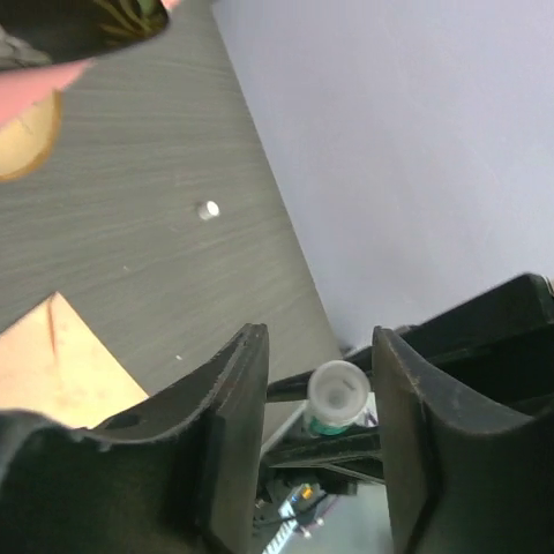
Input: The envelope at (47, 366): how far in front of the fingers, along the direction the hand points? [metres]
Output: Looks like 0.123 metres.
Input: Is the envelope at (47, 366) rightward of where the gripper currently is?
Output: no
